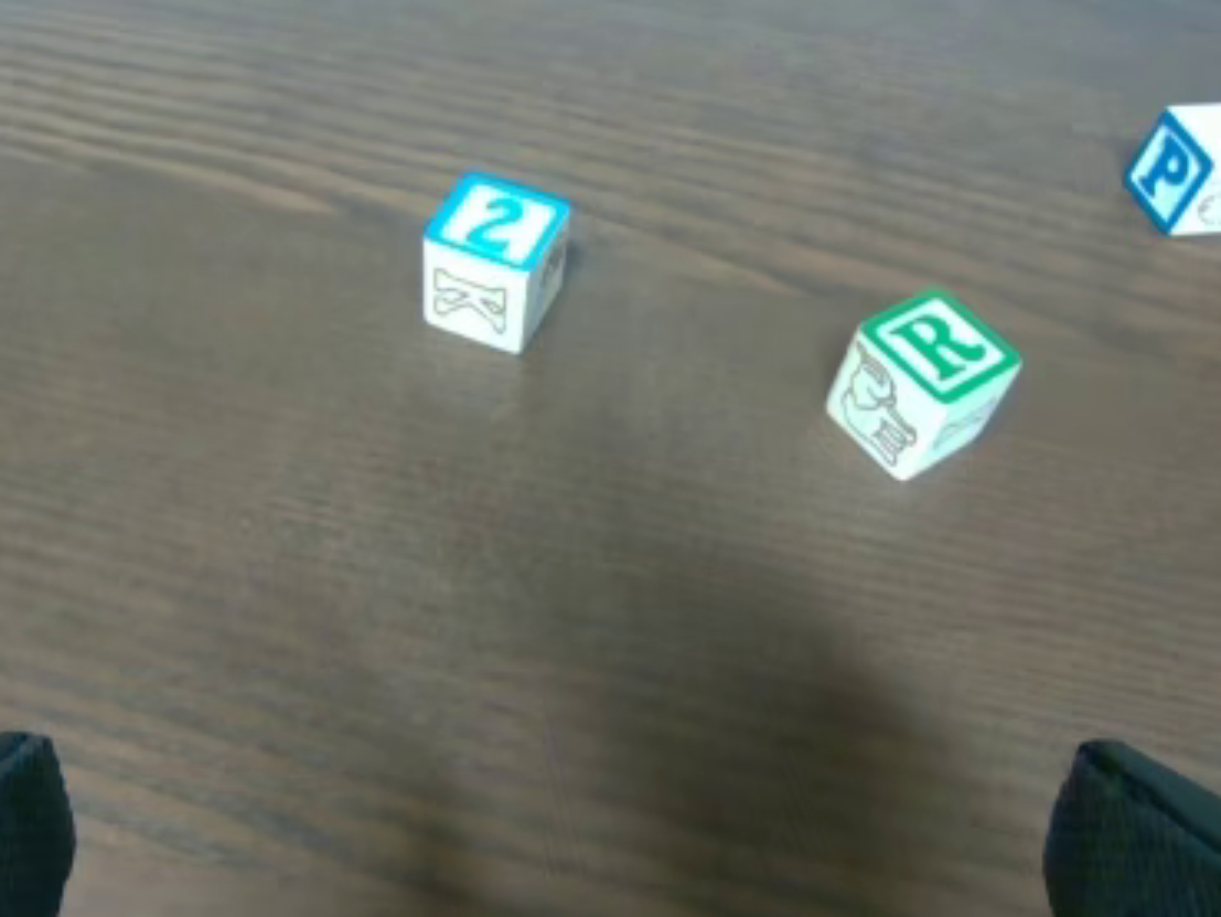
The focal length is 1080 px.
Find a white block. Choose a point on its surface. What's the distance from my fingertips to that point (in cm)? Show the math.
Where the fingertips would meet: at (541, 799), depth ≈ 9.5 cm
White block: at (501, 230), depth ≈ 26.5 cm
Ahead = object depth − fingertip depth = 26.5 − 9.5 = 17.0 cm
Right of the fingertips ≈ -1.2 cm
Down from the fingertips ≈ -8.0 cm
Straight-line distance = √(ahead² + right² + down²) = √(17.0² + (-1.2)² + (-8.0)²) = 18.8 cm
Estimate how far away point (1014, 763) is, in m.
0.22
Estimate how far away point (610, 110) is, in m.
0.35
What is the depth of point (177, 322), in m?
0.28
